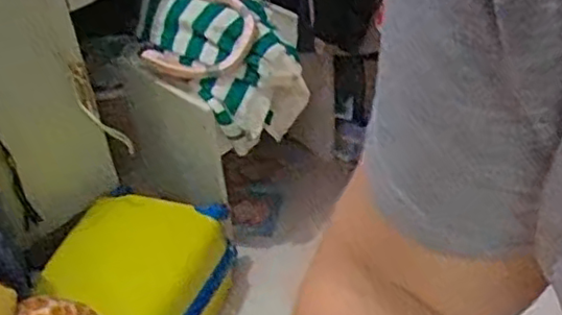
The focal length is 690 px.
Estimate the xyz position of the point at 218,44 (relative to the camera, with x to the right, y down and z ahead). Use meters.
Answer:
(-0.130, -0.238, 1.437)

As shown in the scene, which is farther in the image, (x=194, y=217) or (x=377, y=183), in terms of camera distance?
(x=194, y=217)

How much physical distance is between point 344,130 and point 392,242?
1.558m

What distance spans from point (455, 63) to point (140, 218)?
131.5cm

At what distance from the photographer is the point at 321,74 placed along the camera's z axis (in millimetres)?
1621

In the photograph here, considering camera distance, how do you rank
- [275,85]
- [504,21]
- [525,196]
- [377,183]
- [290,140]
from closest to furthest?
[504,21], [525,196], [377,183], [275,85], [290,140]

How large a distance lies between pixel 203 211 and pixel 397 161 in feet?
4.036

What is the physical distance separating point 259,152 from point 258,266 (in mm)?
297

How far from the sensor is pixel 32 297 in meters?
1.017

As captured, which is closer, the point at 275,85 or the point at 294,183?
the point at 275,85

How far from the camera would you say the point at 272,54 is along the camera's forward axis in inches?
57.04

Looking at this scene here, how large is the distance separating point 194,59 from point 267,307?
57.3 cm

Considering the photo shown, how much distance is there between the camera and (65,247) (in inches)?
53.76

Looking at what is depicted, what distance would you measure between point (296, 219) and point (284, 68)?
1.815 ft

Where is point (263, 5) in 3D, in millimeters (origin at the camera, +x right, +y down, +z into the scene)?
(-40, -353, 1591)

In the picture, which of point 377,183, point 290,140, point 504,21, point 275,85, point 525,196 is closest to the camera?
point 504,21

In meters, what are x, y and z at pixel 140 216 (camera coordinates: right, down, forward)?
(-0.302, 0.127, 1.483)

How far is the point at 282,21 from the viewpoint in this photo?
1.542m

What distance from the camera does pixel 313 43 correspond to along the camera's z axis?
1.540 m

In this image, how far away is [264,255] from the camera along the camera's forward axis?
167.4 centimetres

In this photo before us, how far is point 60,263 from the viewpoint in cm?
136.4

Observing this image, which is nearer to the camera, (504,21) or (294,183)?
(504,21)

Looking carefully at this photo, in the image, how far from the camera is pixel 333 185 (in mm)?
1969
